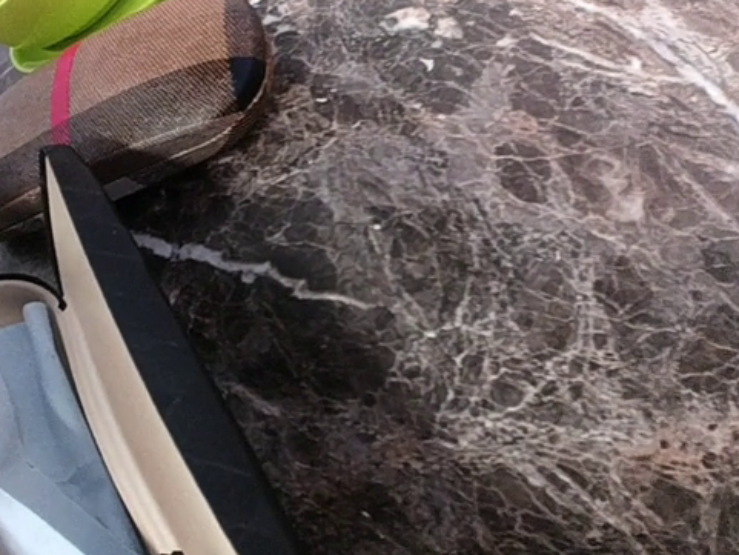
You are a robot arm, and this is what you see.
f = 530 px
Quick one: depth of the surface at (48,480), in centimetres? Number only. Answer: 12.3
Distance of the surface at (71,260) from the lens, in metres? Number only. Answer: 0.117
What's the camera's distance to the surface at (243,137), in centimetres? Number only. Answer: 16.7
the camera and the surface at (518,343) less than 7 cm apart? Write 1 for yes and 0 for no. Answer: 0
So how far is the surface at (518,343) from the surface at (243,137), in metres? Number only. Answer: 0.108
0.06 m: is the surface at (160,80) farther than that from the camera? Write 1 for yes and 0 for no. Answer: 1
